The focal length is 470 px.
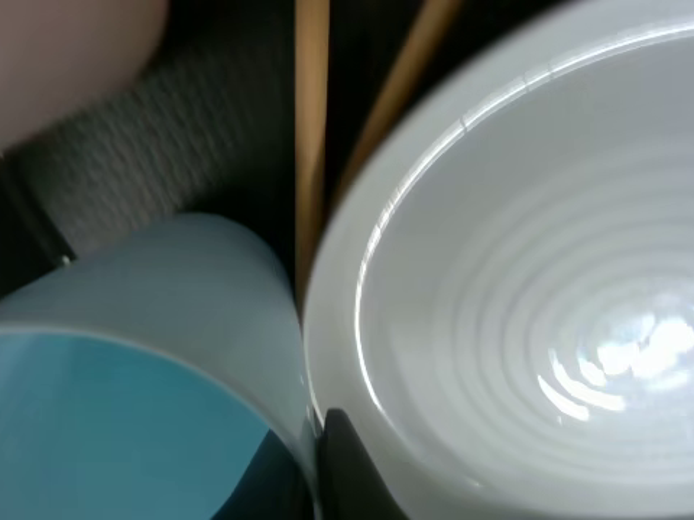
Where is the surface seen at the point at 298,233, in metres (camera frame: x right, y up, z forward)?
(-0.014, 0.008, 0.137)

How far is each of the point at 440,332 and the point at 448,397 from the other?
0.026m

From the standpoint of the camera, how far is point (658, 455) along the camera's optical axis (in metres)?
0.155

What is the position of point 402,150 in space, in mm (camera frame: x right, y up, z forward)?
(13, 26, 112)

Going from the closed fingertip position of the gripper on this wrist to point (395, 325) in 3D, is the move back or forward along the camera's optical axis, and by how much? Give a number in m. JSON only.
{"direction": "forward", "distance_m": 0.048}

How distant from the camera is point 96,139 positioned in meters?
0.137

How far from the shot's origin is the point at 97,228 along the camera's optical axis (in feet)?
0.500

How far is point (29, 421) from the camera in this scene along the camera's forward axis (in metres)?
0.110

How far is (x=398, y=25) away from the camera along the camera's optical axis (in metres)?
0.111

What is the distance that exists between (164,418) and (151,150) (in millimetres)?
78

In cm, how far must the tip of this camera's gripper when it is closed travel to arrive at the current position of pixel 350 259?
4.9

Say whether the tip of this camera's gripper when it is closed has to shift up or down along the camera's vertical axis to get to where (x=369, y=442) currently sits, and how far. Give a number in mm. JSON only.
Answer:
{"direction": "down", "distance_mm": 25}

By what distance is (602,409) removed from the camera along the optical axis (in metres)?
0.151

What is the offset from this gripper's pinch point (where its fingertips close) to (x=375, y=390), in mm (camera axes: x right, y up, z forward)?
(16, -7, 56)

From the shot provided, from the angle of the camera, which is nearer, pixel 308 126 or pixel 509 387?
pixel 308 126

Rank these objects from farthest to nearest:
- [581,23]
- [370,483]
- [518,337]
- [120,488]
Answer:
1. [518,337]
2. [120,488]
3. [581,23]
4. [370,483]

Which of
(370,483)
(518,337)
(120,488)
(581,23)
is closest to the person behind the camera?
(370,483)

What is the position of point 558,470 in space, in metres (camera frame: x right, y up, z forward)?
(0.071, -0.071, 0.164)

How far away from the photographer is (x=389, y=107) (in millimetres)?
119

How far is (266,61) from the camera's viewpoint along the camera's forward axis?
120mm

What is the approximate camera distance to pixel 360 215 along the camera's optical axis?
0.398 ft

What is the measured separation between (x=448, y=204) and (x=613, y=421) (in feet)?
0.295

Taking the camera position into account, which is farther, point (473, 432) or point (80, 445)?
point (473, 432)

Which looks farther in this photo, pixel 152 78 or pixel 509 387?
pixel 509 387

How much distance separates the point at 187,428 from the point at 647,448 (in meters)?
0.142

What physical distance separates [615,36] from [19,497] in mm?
167

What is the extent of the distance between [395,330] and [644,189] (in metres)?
0.074
